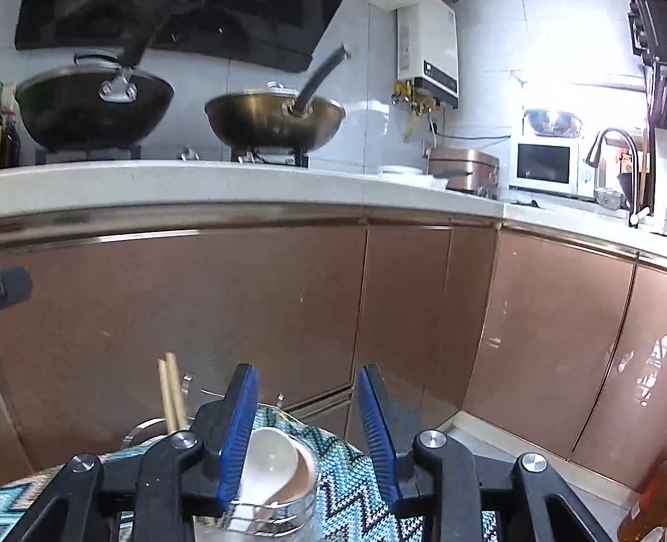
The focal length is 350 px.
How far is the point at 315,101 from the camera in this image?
0.638 metres

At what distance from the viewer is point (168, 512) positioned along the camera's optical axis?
0.048 m

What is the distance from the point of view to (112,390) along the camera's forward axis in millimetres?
348

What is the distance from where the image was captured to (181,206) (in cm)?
37.1

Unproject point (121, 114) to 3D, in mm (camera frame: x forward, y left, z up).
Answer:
(453, 342, 264)

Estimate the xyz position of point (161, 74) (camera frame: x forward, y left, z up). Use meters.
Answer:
(0.770, 0.465, 0.556)

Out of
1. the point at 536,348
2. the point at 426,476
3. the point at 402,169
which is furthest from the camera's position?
the point at 402,169

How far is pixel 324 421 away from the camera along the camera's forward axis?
62.7 cm

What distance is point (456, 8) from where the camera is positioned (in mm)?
1412

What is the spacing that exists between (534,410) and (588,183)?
0.922 m

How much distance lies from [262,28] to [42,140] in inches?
27.04

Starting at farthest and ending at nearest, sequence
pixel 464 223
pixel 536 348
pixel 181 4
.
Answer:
pixel 536 348, pixel 464 223, pixel 181 4

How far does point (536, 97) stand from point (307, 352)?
1.547m

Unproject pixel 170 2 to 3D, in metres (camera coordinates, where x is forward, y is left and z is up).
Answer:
(0.294, 0.189, 0.333)

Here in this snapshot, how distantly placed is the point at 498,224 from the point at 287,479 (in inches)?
38.57

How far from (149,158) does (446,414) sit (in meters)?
1.202

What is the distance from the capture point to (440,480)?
0.202 feet

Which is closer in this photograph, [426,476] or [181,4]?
[426,476]

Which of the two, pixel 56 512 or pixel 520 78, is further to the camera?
pixel 520 78

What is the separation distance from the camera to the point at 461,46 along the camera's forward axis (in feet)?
4.792

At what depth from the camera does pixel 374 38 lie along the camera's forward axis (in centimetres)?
124.7

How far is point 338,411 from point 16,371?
0.563m

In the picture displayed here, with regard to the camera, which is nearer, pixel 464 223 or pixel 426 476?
pixel 426 476
